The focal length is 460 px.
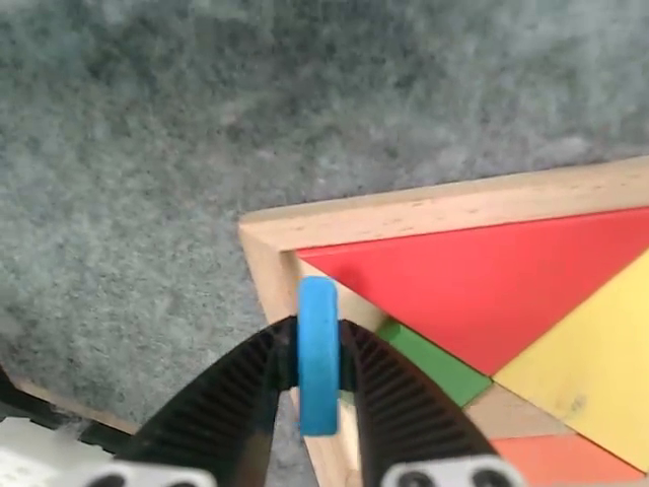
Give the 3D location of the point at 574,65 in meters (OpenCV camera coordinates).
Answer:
(0.060, -0.041, 0.109)

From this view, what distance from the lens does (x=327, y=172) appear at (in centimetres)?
12.5

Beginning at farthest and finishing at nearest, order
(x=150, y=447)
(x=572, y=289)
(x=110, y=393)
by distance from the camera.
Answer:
1. (x=110, y=393)
2. (x=572, y=289)
3. (x=150, y=447)

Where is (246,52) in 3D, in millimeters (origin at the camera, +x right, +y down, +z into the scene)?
(-17, -45, 111)

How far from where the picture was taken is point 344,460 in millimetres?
180

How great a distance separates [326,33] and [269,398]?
0.084 meters

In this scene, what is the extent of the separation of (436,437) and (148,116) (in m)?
0.101

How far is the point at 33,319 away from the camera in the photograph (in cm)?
15.8

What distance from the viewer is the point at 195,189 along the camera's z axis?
0.426 ft

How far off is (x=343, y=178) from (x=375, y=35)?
0.119 ft

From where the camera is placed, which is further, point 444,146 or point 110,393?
point 110,393

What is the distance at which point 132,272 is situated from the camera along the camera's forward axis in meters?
0.145

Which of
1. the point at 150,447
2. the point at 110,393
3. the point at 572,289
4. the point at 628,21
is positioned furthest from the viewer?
the point at 110,393

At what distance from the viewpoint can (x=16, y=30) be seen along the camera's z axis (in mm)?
111

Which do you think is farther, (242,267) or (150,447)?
(242,267)

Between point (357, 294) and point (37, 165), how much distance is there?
0.320 ft

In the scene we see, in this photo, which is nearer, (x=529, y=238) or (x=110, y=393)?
(x=529, y=238)

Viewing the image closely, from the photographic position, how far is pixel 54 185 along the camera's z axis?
0.132m

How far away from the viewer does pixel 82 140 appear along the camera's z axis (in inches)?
4.90

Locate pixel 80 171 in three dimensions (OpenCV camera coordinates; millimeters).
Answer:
(-67, -19, 129)

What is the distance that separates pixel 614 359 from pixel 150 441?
0.136 m

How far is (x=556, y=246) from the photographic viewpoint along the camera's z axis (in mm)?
125
